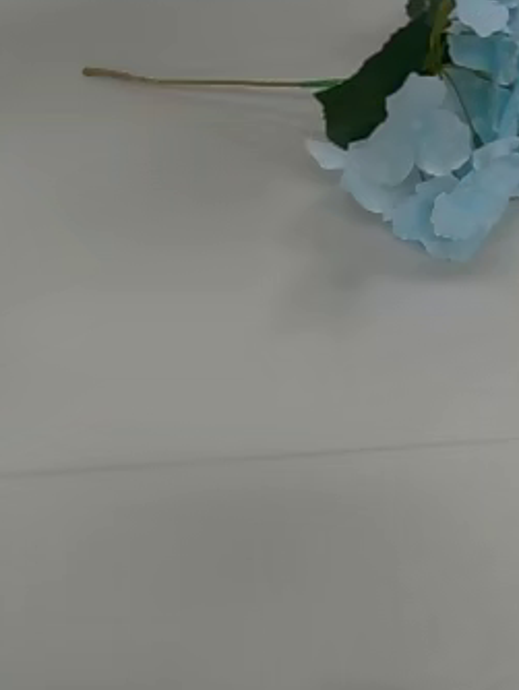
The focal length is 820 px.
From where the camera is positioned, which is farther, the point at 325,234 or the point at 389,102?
the point at 325,234

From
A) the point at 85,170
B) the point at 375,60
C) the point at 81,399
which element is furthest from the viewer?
the point at 85,170

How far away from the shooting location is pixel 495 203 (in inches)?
16.74

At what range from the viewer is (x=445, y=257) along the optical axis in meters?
0.44

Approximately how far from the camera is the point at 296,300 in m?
0.45

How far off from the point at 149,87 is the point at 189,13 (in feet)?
0.23

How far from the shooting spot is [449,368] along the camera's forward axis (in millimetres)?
412

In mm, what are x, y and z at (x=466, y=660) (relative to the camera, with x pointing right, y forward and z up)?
(91, 343, -139)

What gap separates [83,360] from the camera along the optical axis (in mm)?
453

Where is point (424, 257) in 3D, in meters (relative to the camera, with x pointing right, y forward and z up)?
(0.091, 0.447, 0.048)

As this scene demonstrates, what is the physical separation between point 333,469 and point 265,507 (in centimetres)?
3.8

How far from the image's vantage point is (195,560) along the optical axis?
15.27 inches

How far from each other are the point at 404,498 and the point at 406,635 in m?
0.06

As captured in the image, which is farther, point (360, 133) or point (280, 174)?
point (280, 174)

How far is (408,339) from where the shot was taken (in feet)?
1.39

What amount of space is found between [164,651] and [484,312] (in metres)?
0.23

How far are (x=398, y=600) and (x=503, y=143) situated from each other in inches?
9.14

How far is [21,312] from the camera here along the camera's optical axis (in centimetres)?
47.6

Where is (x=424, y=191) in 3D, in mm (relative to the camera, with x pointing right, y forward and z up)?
(86, 424, 80)

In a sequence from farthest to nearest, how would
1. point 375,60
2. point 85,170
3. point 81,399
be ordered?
1. point 85,170
2. point 81,399
3. point 375,60

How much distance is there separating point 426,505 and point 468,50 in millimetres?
223

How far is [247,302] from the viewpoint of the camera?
452mm
